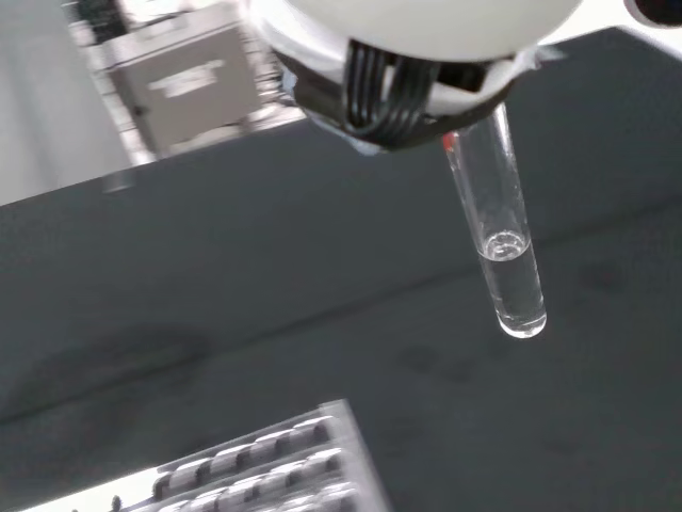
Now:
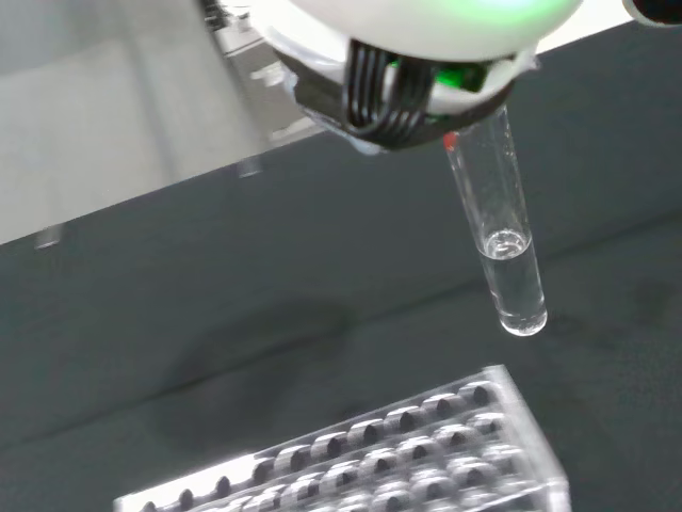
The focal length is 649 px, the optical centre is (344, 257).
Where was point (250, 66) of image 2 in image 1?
[149, 76]
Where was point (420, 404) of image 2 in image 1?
[253, 443]
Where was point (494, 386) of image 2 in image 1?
[335, 421]
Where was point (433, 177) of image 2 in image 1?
[309, 199]
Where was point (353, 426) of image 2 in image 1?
[180, 467]
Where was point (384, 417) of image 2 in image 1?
[214, 457]
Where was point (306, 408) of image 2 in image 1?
[149, 442]
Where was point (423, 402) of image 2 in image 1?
[257, 440]
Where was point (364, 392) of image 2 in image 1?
[214, 424]
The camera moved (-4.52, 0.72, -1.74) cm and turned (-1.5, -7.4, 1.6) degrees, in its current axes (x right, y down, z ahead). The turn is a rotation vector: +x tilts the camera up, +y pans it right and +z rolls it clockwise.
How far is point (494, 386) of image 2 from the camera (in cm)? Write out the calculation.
Same point in image 1: (335, 421)
Lens distortion: small
With the camera's turn undone = (335, 421) rotated by (1.5, 7.4, -1.6) degrees = (423, 403)
Parallax in x = 423 - 494 = -71 px
Pixels from centre = 423 - 344 = 79 px
Depth = (focal length * move right - pixels from centre * move ahead) / parallax = (649 * (-4.52) - 79 * (-1.74)) / (-71) = (-2933.48 - (-137.46)) / (-71) = -2796.02 / (-71) = 39.4 cm
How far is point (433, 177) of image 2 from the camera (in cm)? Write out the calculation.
Same point in image 1: (309, 199)
Lens distortion: small
With the camera's turn undone = (309, 199) rotated by (1.5, 7.4, -1.6) degrees = (391, 182)
Parallax in x = 391 - 433 = -42 px
Pixels from centre = 391 - 344 = 47 px
Depth = (focal length * move right - pixels from centre * move ahead) / parallax = (649 * (-4.52) - 47 * (-1.74)) / (-42) = (-2933.48 - (-81.78)) / (-42) = -2851.7 / (-42) = 67.9 cm
